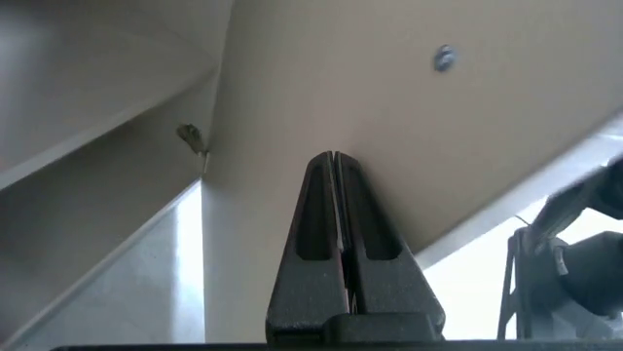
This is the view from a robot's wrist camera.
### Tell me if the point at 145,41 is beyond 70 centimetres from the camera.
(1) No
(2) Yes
(1) No

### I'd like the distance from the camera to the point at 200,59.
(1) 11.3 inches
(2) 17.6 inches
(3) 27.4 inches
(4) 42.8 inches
(2) 17.6 inches

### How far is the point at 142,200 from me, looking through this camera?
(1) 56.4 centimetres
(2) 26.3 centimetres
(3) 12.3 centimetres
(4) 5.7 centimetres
(1) 56.4 centimetres

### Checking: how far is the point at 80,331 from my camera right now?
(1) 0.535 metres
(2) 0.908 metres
(1) 0.535 metres

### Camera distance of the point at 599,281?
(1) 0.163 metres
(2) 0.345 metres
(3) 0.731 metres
(2) 0.345 metres

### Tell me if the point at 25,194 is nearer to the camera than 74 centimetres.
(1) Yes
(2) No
(1) Yes

